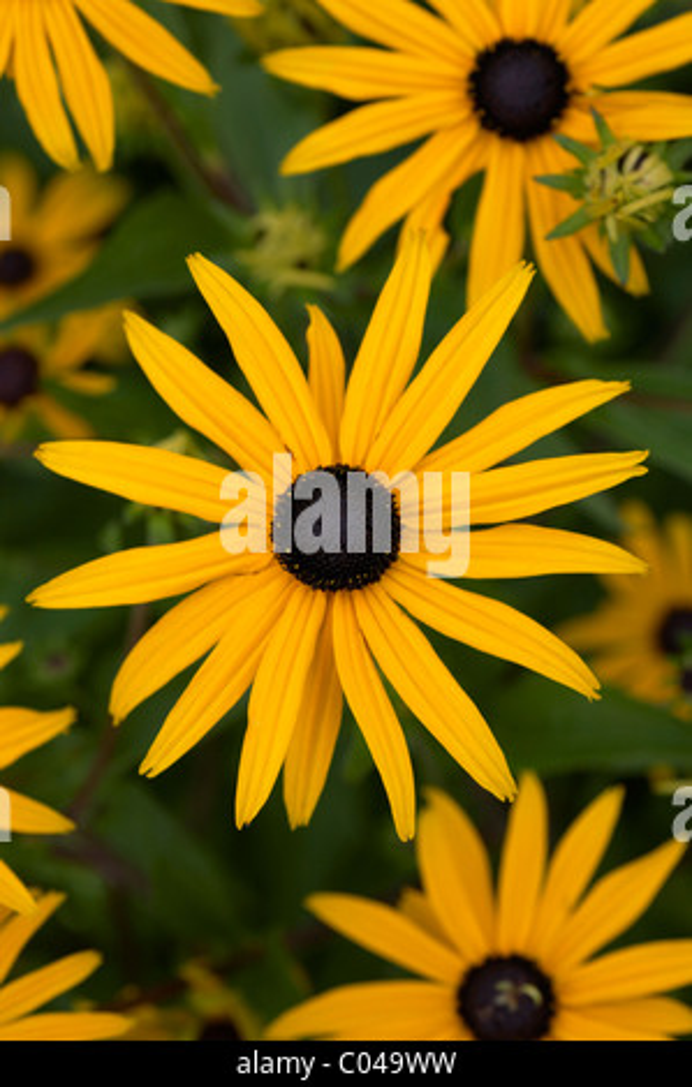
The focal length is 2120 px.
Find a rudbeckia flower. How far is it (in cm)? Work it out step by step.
Location: (359, 558)
Opposite edges: (160, 771), (517, 267)
Span in pixels = √((517 − 160)² + (771 − 267)²) = 618 px
True span ≈ 7.1 cm
Distance = focal length × true span ÷ span in pixels = 2120 × 7.1 ÷ 618 = 24.4 cm
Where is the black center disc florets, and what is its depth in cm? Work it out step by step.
Location: (336, 528)
Opposite edges: (271, 528), (399, 530)
Span in pixels = √((399 − 271)² + (530 − 528)²) = 128 px
True span ≈ 1.5 cm
Distance = focal length × true span ÷ span in pixels = 2120 × 1.5 ÷ 128 = 24.8 cm
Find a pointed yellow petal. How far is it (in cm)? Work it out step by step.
Location: (373, 715)
Opposite edges: (336, 595), (413, 836)
Span in pixels = √((413 − 336)² + (836 − 595)²) = 253 px
True span ≈ 2.8 cm
Distance = focal length × true span ÷ span in pixels = 2120 × 2.8 ÷ 253 = 23.5 cm
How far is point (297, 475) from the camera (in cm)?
24.7
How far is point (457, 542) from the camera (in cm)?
24.3
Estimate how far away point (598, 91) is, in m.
0.268
